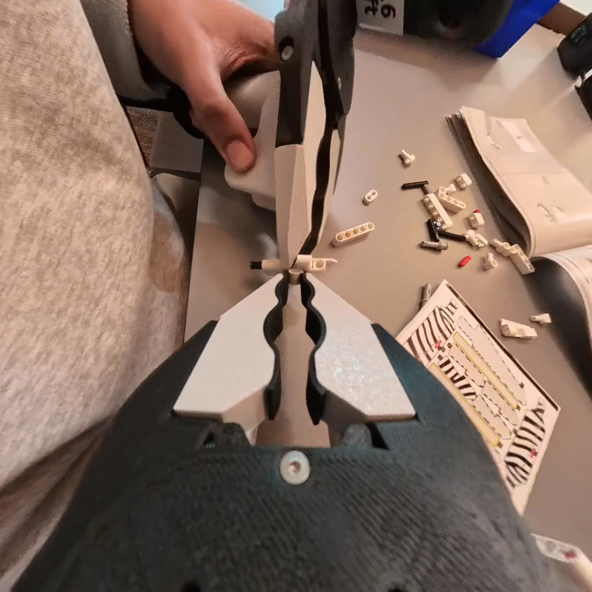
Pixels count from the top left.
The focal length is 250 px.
what depth is the point at (558, 571) at
[A] 3.4 inches
[B] 0.8 inches
[C] 1.7 inches
Answer:
[A]
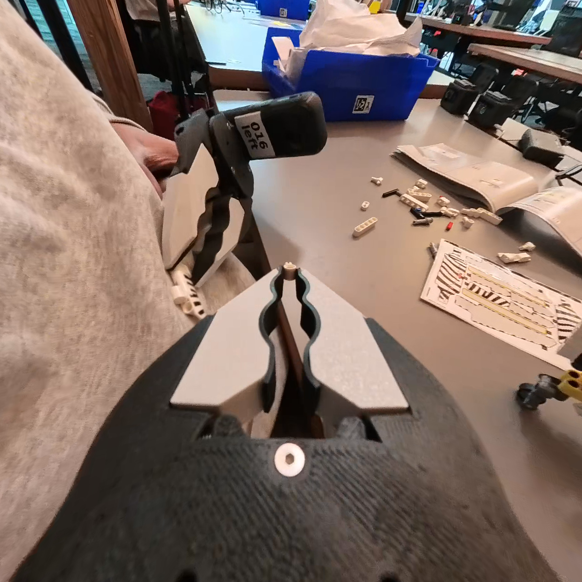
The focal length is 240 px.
what depth is the point at (315, 230) at
[A] 2.6 inches
[B] 1.2 inches
[C] 10.8 inches
[D] 5.2 inches
Answer:
[C]
